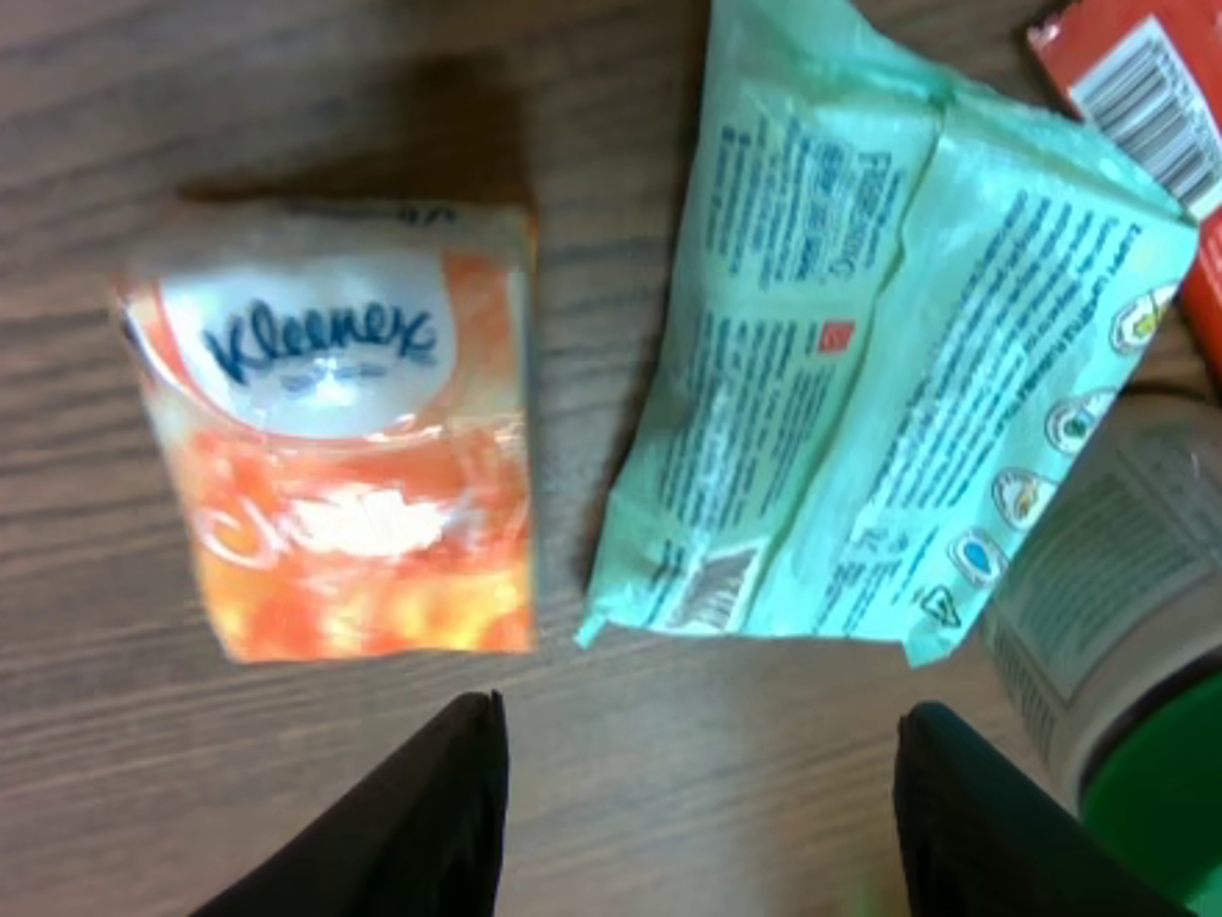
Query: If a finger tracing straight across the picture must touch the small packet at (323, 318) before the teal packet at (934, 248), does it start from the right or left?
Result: Left
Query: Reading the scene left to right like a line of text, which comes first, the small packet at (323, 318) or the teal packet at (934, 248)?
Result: The small packet
